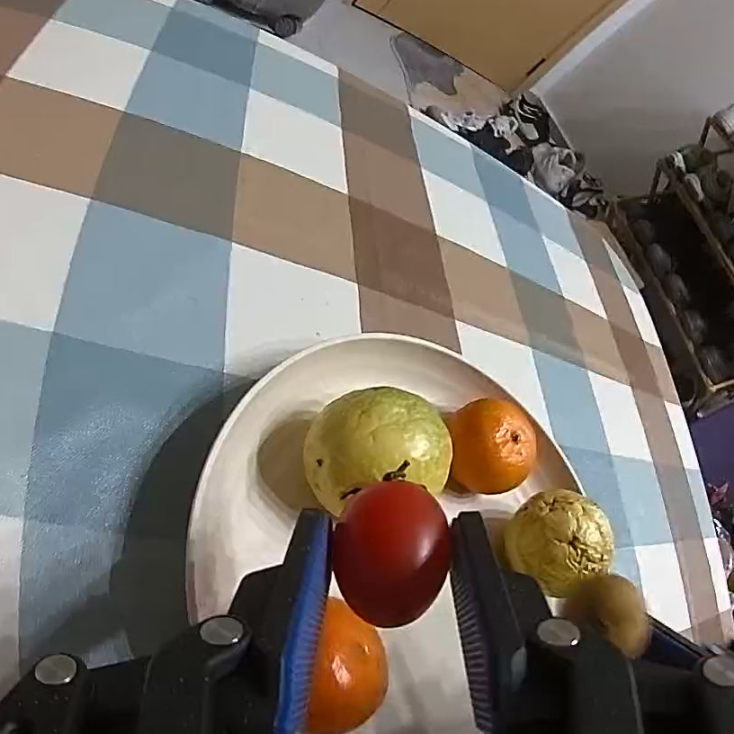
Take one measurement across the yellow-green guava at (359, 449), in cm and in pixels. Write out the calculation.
Real span: about 5.0 cm
Opposite edges: (302, 461), (448, 432)
Span in pixels = sqrt((448 - 302)^2 + (461 - 432)^2) = 149 px
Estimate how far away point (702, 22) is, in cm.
152.9
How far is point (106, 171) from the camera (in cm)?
20.3
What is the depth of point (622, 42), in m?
1.834
